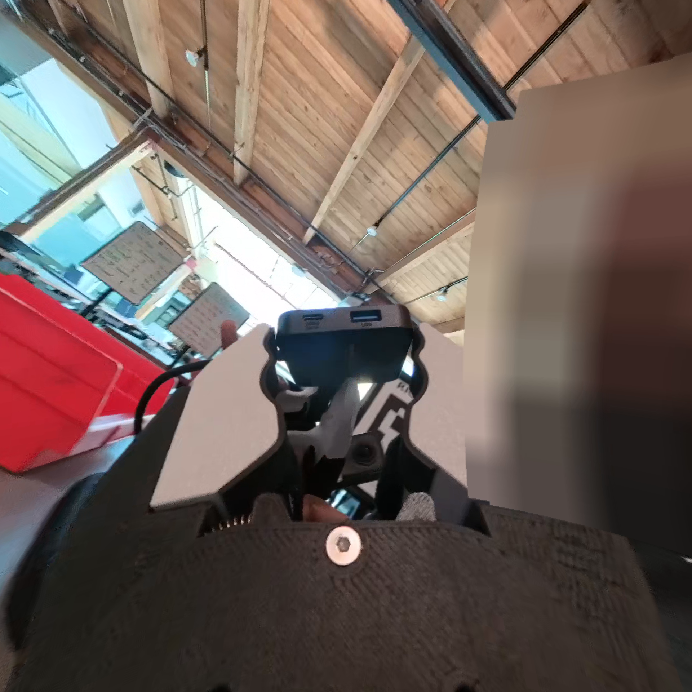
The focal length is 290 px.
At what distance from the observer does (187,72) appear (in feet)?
11.21

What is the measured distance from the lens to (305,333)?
0.12 m

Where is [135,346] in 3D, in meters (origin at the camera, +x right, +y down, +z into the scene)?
(-1.139, 0.003, 1.569)

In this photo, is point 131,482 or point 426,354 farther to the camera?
point 426,354

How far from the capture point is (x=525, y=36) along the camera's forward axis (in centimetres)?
175.1

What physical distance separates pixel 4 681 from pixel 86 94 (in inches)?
265.21

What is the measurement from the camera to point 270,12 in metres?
2.42

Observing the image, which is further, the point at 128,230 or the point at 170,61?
the point at 170,61

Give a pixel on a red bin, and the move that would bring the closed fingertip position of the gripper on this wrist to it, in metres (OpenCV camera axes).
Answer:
(45, 367), offset (-0.233, 0.026, 0.082)

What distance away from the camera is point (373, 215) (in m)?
3.60

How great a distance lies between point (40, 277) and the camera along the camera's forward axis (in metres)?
2.45

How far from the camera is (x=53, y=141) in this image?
4.26 meters

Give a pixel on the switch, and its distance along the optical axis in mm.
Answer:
[342, 346], 132 mm

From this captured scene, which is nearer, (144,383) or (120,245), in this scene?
(144,383)

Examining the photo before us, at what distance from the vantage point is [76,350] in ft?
0.75

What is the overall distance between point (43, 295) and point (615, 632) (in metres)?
0.57

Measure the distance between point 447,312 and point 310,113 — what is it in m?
2.98

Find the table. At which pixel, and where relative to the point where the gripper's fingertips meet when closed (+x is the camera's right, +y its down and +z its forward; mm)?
[34,509], offset (-212, 121, 54)

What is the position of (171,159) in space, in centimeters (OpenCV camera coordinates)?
(-245.1, -261.2, 406.6)

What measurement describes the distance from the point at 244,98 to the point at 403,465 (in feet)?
13.04

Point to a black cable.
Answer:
[150,393]
